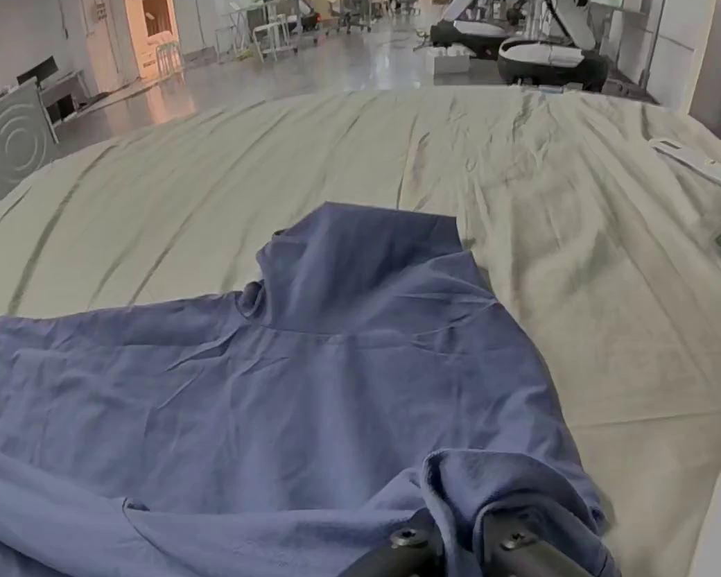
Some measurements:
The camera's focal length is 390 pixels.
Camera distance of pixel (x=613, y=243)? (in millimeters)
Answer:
Its depth is about 310 millimeters.
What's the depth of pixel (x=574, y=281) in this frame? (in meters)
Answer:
About 0.284 meters from the camera.
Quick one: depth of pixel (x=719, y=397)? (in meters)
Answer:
Roughly 0.181 meters.
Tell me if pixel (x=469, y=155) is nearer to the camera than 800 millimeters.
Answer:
Yep.
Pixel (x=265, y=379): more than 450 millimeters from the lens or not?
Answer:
Nope.
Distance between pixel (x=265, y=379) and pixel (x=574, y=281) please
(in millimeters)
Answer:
I get 245 millimeters.
